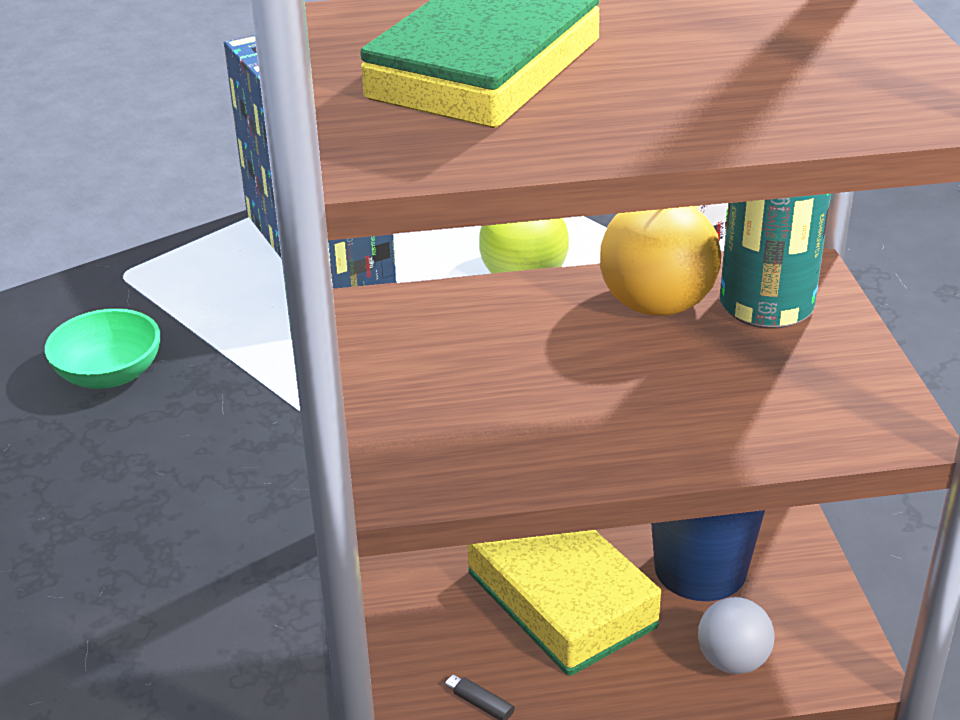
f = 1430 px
> For this photo, is the bowl @ (x=103, y=348) or the sponge @ (x=568, y=594) closer to the camera? Reply in plain English.
The sponge, I think.
> What distance is the spot at (x=654, y=285) from the camera at? Reply in plain English.
The spot at (x=654, y=285) sits about 0.766 m away.
> Estimate, in the real 3D scene, the distance from the plug @ (x=480, y=697) to the bowl @ (x=103, y=348). Reply in plain English.
~0.470 m
